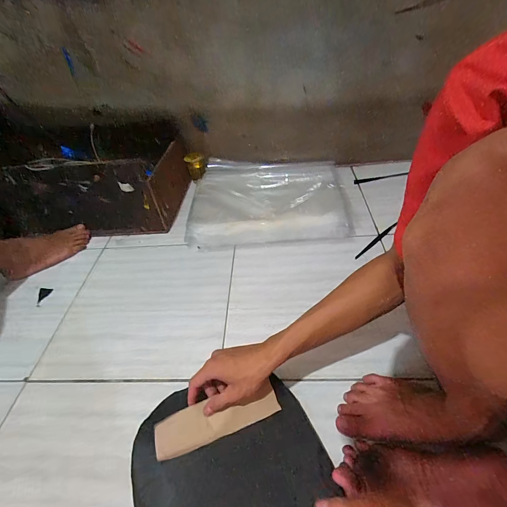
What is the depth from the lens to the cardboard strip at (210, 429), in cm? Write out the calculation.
Edge pixels: (155, 444), (274, 392)
True span across the view: about 20.3 cm
Apparent span = sqrt((274 - 155)^2 + (444 - 392)^2) = 130 px
Focal length: about 300 px
Depth = focal length * true span / apparent span = 300 * 20.3 / 130 = 46.8 cm
